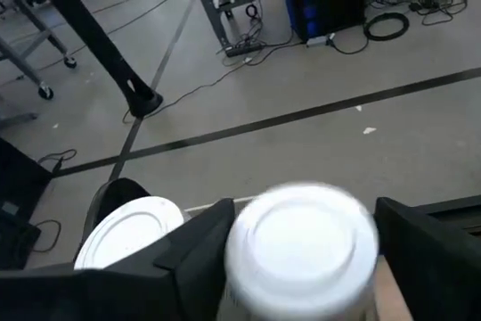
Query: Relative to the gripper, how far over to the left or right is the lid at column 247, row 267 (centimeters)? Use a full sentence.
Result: The lateral shift required before the jaws line up with the lid at column 247, row 267 is 1.9 centimeters left.
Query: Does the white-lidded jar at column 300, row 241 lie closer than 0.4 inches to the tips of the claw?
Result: no
